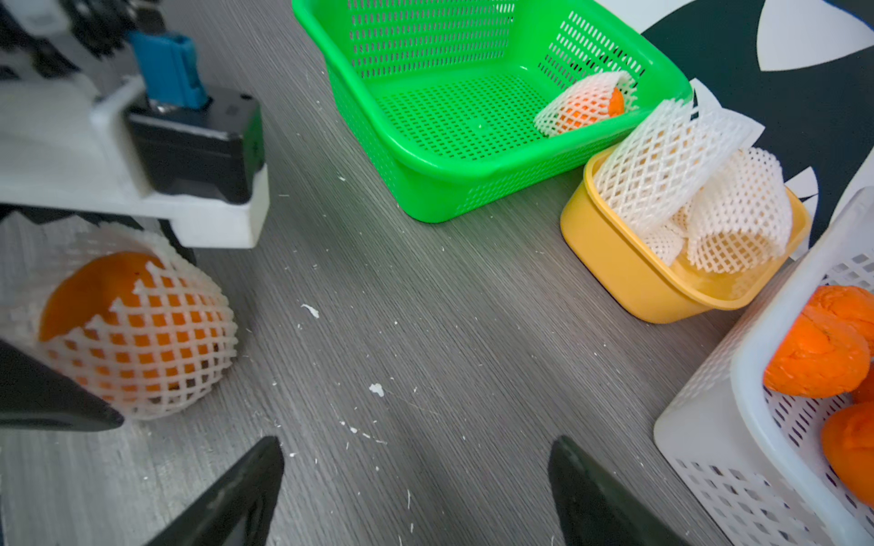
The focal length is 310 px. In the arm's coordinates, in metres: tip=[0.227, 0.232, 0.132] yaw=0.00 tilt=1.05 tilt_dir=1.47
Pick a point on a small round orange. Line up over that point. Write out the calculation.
Small round orange: at (90, 289)
Spot straight below the gripper: (389, 471)
Gap right in the picture ≈ -0.152 m
Gap up in the picture ≈ 0.063 m
Picture right, in the arm's axes = (cos(yaw), sin(yaw)) = (cos(0.00), sin(0.00)) = (1.000, 0.000)
Picture up, in the arm's axes = (-sin(yaw), cos(yaw)) = (0.000, 1.000)
Move = gap right × picture right + gap up × picture up = -0.152 × (1.000, 0.000) + 0.063 × (0.000, 1.000) = (-0.152, 0.063) m
Target = tip + move = (0.227, 0.232) + (-0.152, 0.063) = (0.075, 0.295) m
Length of the move = √((-0.152)² + 0.063²) = 0.165 m
Lined up already (within 0.02 m)? 0.165 ≥ 0.02, so no
